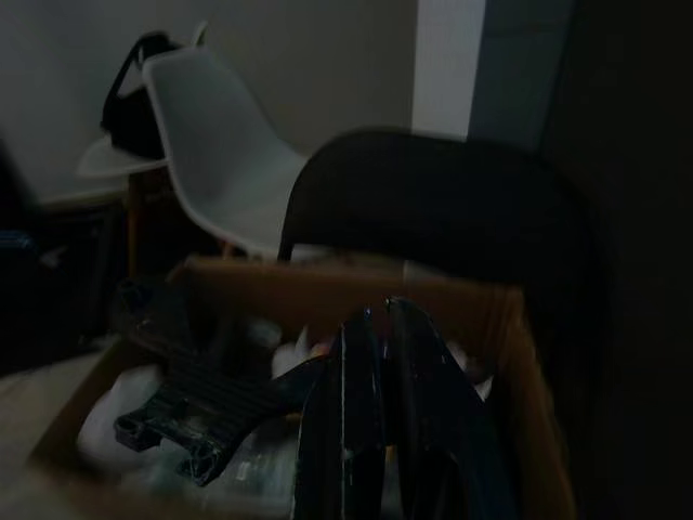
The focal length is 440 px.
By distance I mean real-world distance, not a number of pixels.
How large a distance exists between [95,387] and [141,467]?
0.114 m

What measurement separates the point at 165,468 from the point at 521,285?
0.417 m

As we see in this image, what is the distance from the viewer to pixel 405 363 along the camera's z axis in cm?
7.9

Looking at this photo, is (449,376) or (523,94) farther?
(523,94)

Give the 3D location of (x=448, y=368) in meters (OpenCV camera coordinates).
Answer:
(0.018, 0.020, 0.077)

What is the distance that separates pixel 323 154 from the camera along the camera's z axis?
2.073 feet

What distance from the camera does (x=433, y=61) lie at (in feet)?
1.947

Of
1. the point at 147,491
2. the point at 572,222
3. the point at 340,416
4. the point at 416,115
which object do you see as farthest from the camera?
the point at 416,115

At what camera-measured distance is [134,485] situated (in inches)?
13.85

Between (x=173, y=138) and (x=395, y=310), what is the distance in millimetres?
996

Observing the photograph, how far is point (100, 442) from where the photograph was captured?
1.252 ft

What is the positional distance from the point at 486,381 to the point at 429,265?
7.34 inches

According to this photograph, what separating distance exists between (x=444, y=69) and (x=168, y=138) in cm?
64.4

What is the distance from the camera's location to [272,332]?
53.5cm

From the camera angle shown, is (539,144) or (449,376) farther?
(539,144)

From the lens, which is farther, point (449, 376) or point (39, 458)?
point (39, 458)

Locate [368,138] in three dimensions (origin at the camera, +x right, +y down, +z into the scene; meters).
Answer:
(0.029, -0.159, 0.604)

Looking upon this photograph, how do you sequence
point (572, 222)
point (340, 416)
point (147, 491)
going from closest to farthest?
point (340, 416), point (147, 491), point (572, 222)

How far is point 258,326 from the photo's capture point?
1.691 feet

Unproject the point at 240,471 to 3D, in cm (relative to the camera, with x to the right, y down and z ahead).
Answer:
(-8.8, 17.9, 36.2)

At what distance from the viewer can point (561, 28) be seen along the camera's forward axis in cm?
53.1

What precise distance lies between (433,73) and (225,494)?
1.795ft

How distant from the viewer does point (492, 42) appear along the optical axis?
0.511 meters
